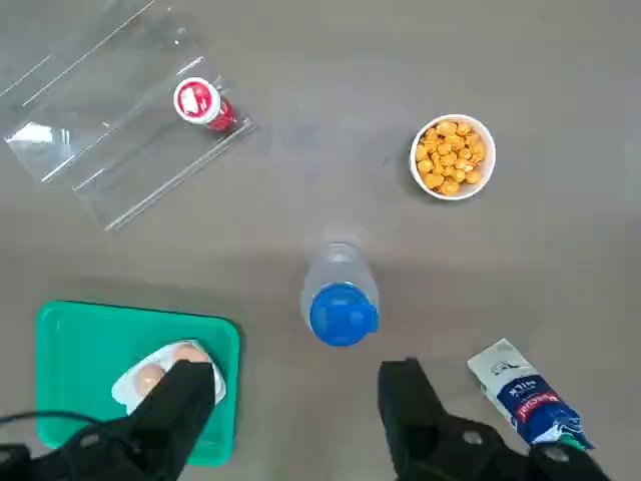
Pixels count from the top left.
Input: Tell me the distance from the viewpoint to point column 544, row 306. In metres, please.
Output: 0.629 m.
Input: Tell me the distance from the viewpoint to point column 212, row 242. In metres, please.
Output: 0.627 m.
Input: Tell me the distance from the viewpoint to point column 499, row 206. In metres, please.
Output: 0.608 m.
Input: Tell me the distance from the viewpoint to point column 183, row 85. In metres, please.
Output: 0.483 m.
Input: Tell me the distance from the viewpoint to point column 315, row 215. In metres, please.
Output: 0.617 m.
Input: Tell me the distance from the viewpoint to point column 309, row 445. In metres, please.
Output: 0.675 m.
